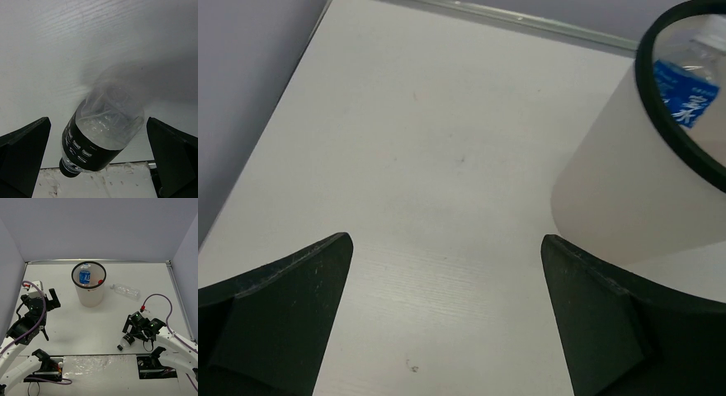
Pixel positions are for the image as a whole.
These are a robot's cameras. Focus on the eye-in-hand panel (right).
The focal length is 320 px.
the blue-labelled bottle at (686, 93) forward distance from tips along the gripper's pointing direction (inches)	6.8
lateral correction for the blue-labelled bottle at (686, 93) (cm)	right 20.6
